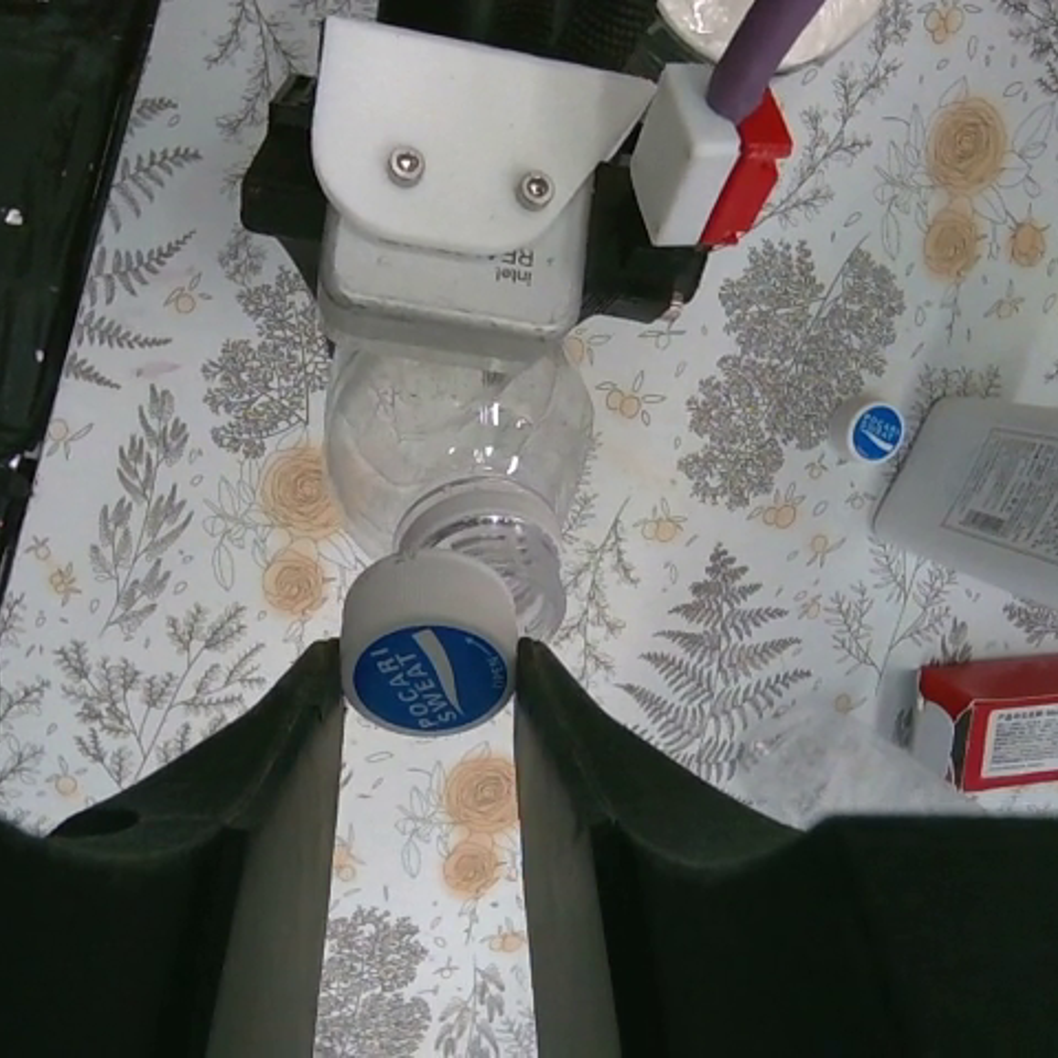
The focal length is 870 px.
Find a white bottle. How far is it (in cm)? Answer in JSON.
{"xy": [1012, 494], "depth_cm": 34.4}
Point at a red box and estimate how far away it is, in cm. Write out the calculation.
Position in the image: (1050, 717)
Endpoints: (1029, 657), (1041, 782)
Span in pixels = sqrt((1041 - 1029)^2 + (782 - 657)^2) = 126 px
True span: about 6.2 cm
Distance from the camera = focal length * true span / span in pixels = 870 * 6.2 / 126 = 42.8 cm
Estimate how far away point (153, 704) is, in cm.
38.5
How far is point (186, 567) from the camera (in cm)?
37.2
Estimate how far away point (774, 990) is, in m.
0.036
